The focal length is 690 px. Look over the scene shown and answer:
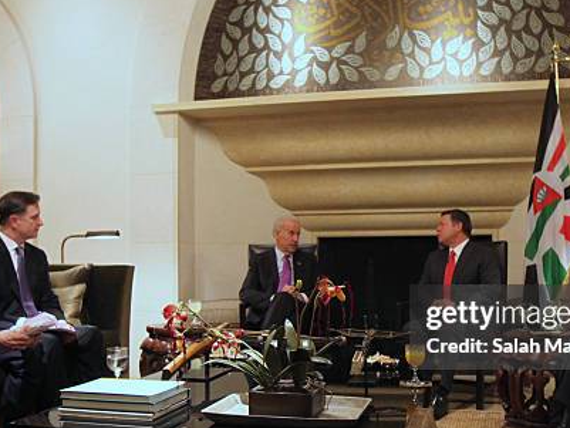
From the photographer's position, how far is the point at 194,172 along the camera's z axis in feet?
15.8

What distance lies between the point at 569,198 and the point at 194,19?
265 centimetres

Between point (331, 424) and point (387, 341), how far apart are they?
89.2 inches

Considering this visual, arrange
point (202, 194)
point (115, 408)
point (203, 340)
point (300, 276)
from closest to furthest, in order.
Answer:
point (115, 408) → point (203, 340) → point (300, 276) → point (202, 194)

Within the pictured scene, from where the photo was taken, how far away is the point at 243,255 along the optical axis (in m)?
4.94

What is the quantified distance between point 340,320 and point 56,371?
1.91 meters

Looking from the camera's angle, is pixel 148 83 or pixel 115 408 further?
pixel 148 83

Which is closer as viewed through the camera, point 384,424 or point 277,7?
point 384,424

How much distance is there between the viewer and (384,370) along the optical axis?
109 inches

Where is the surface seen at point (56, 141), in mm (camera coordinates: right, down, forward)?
(-1587, -502, 4940)

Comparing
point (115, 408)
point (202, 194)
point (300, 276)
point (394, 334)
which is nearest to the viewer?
point (115, 408)

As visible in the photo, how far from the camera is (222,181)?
4.89 metres

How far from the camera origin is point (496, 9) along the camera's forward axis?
442cm

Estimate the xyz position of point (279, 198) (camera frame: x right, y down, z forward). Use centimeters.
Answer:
(-4, -11, 487)

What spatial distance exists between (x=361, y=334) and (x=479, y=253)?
1.09 meters

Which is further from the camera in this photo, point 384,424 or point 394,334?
point 394,334

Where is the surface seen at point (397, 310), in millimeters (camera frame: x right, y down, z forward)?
(750, 645, 4559)

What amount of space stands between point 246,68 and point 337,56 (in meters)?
0.65

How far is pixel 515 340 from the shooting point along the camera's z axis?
3.20 metres

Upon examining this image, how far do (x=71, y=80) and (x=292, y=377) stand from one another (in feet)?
11.9

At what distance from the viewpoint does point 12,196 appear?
3.18 meters

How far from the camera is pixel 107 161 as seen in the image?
15.8 feet

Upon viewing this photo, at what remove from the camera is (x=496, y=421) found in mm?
3314
